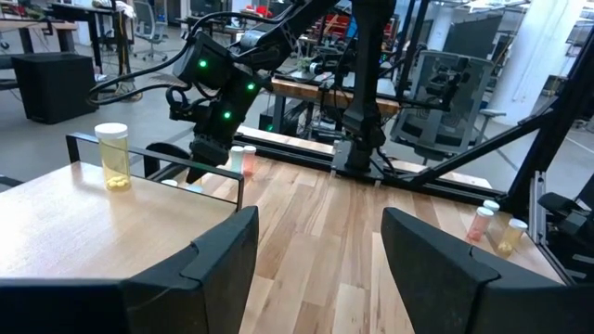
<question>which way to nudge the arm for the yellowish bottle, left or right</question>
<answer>Left.</answer>
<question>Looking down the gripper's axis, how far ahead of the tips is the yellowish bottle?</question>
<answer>~17.1cm.</answer>
